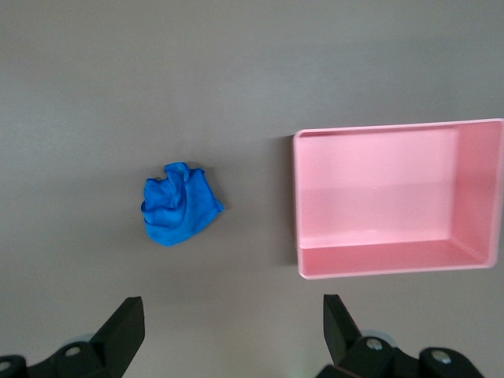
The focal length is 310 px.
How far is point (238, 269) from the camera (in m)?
0.603
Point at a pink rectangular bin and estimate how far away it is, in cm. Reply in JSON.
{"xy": [399, 198], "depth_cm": 57.1}
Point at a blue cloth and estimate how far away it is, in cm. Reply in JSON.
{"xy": [179, 205], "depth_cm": 55.0}
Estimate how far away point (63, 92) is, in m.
0.529
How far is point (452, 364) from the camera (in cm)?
9.1
